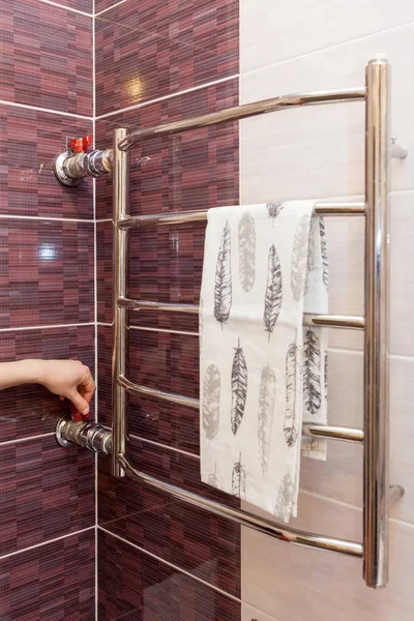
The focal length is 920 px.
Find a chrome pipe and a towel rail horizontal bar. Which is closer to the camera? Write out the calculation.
Chrome pipe: at (376, 331), depth ~ 107.0 cm
Towel rail horizontal bar: at (202, 214), depth ~ 124.1 cm
Compare the depths: 107.0 < 124.1
Answer: chrome pipe
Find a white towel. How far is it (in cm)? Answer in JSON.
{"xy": [262, 350], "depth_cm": 115.6}
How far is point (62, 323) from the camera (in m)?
1.56
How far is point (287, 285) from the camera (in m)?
1.13
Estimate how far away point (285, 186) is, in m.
1.24
